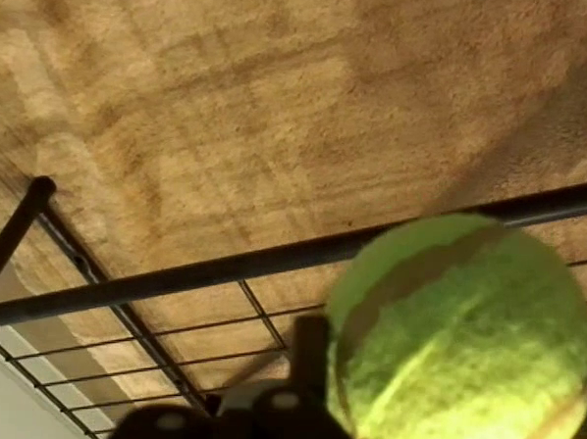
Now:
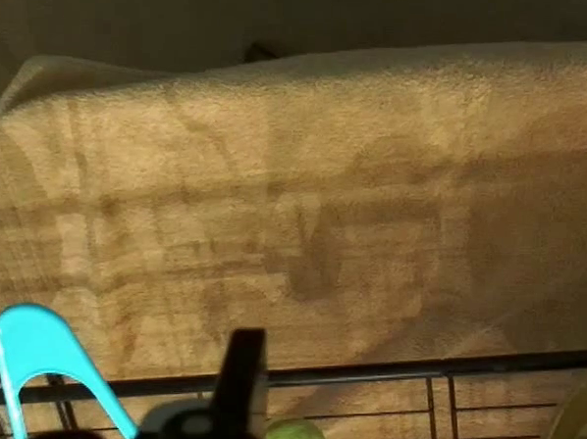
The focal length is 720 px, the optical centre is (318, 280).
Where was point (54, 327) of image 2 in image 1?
out of view
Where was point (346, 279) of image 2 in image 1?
[439, 48]
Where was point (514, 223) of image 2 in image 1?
out of view
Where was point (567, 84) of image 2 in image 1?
out of view
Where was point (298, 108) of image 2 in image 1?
out of view
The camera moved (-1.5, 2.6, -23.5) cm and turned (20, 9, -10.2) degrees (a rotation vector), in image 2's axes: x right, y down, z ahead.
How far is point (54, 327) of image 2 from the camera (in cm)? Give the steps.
In image 1: out of view, so can't triangulate
Depth by eye ~ 36.5 cm
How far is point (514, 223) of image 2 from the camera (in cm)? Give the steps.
In image 1: out of view, so can't triangulate
Depth by eye ~ 64.9 cm
